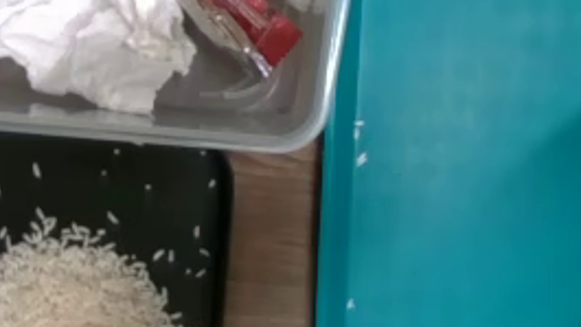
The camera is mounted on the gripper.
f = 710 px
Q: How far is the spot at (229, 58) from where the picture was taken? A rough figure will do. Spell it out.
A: Three hundred fifty-two millimetres.
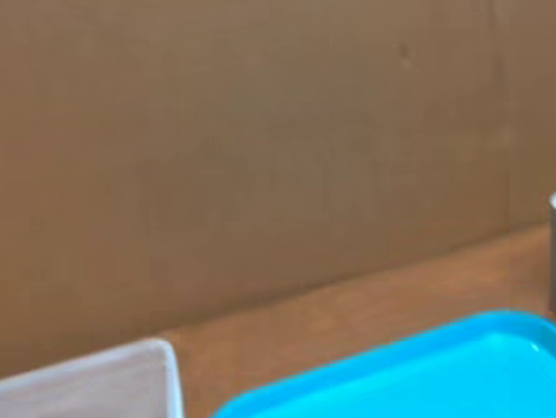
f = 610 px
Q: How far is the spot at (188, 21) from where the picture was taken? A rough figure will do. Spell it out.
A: Five hundred fifty-eight millimetres.
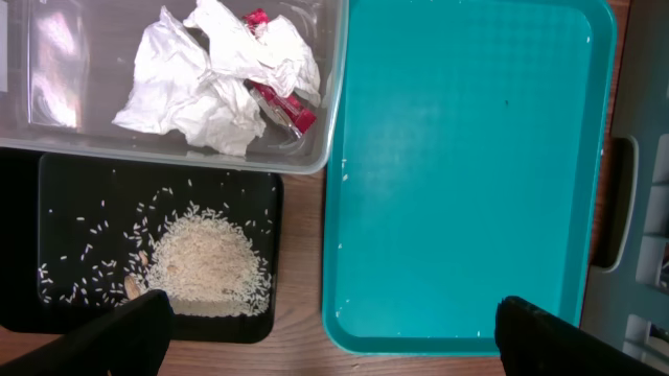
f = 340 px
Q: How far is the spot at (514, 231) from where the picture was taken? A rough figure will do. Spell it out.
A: Three hundred ninety-five millimetres.
